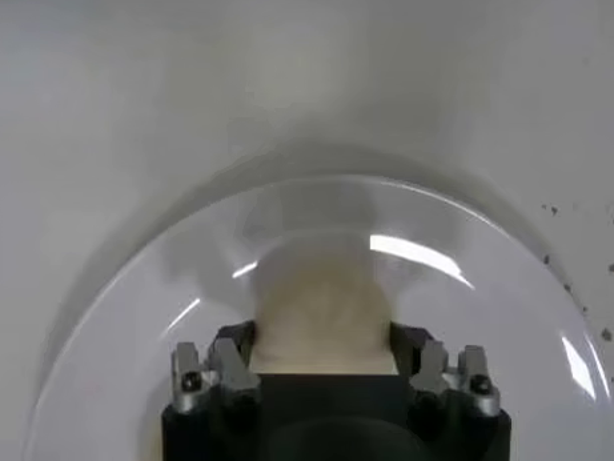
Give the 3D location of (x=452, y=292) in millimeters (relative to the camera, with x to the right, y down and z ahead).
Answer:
(82, 35, 247)

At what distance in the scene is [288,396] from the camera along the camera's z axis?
152mm

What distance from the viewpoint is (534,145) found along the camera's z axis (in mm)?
267

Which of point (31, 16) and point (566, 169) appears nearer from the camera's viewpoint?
point (31, 16)

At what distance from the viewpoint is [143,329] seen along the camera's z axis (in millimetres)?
221

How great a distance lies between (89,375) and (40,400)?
0.081 ft

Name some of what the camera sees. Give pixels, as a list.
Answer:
- baozi (318, 315)

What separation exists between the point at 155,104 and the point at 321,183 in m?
0.105

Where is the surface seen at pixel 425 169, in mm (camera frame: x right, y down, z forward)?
(70, -36, 259)

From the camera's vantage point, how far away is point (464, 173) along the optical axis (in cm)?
26.2

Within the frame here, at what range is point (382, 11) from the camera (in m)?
0.258

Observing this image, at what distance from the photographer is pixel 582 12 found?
271 millimetres

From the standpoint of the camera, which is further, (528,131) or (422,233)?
(528,131)

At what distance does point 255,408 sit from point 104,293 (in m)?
0.110

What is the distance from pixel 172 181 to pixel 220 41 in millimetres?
84

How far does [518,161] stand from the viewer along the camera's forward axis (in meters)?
0.266

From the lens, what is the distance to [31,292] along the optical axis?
23.3cm
